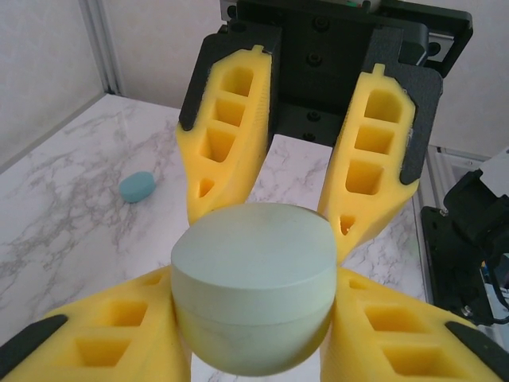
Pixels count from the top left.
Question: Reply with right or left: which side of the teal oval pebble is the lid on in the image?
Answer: right

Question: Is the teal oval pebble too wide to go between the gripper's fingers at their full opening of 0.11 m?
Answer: no

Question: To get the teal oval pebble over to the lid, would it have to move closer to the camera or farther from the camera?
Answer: closer

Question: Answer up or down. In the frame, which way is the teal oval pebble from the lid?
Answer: up

